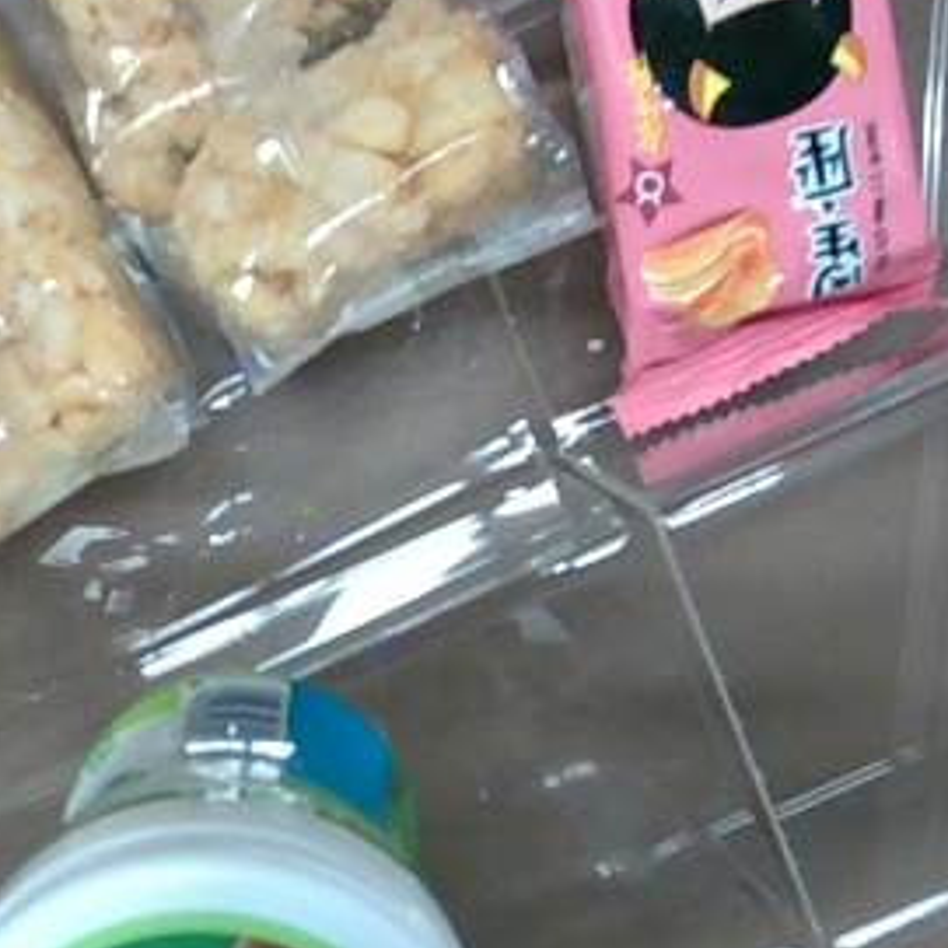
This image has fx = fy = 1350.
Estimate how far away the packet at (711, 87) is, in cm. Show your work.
Physical size ≈ 4.8 cm
Endpoints: (587, 107), (898, 57)
Size in the image = √((898 - 587)² + (107 - 57)²) = 315 px
Depth = focal length · physical size / size in the image = 1350 · 4.8 / 315 = 20.6 cm
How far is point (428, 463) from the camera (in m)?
0.281
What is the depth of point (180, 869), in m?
0.119
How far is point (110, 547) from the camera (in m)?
0.283
